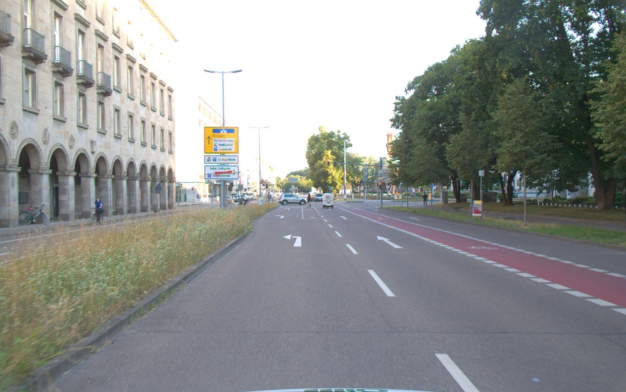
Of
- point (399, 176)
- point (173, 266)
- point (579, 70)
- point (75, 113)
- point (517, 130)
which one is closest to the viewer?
point (173, 266)

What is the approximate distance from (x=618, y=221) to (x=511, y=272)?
724 inches

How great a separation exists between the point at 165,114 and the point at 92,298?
57.7m

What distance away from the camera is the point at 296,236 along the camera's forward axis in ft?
61.5

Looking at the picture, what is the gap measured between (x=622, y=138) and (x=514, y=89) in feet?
34.1

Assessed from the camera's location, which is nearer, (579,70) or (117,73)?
(579,70)

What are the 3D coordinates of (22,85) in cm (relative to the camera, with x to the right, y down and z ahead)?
(-1675, -577, 2984)

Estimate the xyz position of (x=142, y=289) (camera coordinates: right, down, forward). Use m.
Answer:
(-2.44, 1.28, 7.31)

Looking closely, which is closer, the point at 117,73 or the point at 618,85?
the point at 618,85

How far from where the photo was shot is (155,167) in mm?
57223

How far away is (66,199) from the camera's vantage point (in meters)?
35.8

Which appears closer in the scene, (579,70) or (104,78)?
(579,70)

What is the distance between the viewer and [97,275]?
649 cm

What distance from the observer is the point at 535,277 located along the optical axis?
32.7ft

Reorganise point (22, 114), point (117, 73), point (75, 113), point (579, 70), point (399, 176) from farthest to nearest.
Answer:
1. point (399, 176)
2. point (117, 73)
3. point (75, 113)
4. point (22, 114)
5. point (579, 70)

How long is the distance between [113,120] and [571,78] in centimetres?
3469

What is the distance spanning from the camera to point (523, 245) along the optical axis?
16523 millimetres

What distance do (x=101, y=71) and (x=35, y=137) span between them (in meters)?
12.7

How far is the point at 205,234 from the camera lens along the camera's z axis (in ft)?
42.7

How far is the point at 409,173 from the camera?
179 ft

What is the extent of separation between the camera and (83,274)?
21.0 ft

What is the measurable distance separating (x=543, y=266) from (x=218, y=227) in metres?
8.99

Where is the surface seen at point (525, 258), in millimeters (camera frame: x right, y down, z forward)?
(5144, 1554, 13087)
